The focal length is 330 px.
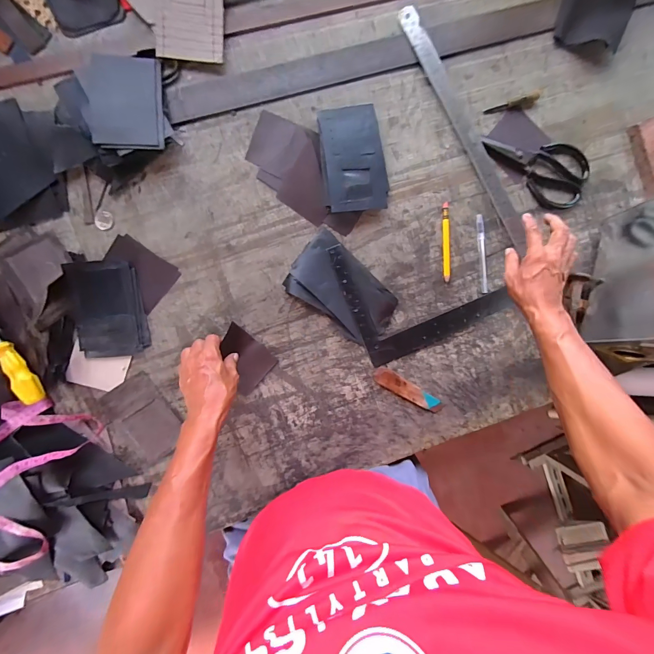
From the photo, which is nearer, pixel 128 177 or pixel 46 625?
pixel 128 177

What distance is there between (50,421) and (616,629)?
0.630 metres

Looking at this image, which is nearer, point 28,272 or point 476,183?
point 28,272

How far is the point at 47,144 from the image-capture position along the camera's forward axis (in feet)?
1.464

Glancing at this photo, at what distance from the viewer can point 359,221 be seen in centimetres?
52.3

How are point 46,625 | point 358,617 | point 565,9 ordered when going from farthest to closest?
point 46,625 → point 565,9 → point 358,617

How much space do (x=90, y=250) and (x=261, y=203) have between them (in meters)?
0.258

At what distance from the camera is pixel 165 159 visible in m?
0.477

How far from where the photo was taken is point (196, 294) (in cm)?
49.7

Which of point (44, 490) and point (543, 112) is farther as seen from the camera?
point (543, 112)

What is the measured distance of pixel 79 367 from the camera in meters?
0.482

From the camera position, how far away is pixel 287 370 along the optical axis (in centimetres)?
52.6

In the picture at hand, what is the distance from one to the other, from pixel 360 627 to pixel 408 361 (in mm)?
387

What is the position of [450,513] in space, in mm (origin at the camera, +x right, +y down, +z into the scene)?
(619, 936, 1639)

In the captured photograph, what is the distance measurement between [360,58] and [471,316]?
1.464 feet

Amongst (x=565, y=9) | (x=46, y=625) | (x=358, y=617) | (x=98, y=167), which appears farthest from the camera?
(x=46, y=625)

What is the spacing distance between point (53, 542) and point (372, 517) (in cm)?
49.0

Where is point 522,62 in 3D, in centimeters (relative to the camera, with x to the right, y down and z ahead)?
(32.7, -44.4, 54.7)

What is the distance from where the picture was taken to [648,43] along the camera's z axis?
0.565 m

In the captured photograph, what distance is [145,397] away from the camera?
1.626 feet

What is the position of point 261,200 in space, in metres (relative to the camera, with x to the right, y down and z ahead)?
(-0.100, -0.195, 0.502)

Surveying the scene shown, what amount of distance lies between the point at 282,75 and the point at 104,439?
0.610 meters

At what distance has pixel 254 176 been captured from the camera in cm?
49.7
